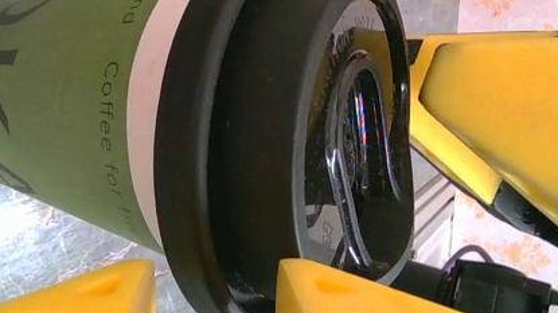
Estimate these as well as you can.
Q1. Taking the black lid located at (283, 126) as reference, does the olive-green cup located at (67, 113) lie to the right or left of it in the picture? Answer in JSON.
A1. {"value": "left"}

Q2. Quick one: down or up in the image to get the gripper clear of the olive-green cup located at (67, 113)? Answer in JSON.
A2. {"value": "down"}

